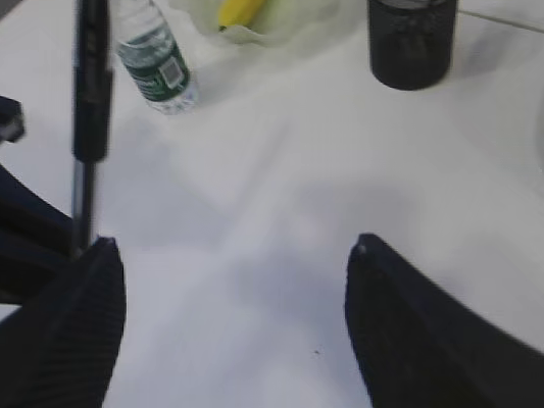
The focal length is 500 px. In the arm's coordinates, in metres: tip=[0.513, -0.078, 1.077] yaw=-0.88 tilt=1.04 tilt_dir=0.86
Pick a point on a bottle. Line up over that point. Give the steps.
Bottle: pixel (154, 62)
Where the gripper would land: (341, 400)
Gap right in the picture ≈ -0.138 m
Gap up in the picture ≈ 0.304 m
Picture right, in the arm's axes = (cos(yaw), sin(yaw)) = (cos(-0.88), sin(-0.88)) = (0.637, -0.771)
Picture up, in the arm's axes = (-sin(yaw), cos(yaw)) = (0.771, 0.637)
Move = gap right × picture right + gap up × picture up = -0.138 × (0.637, -0.771) + 0.304 × (0.771, 0.637) = (0.146, 0.300) m
Target = tip + move = (0.513, -0.078) + (0.146, 0.300) = (0.659, 0.222) m
Length of the move = √(0.146² + 0.300²) = 0.334 m
Already lined up (within 0.02 m)? 0.334 ≥ 0.02, so no
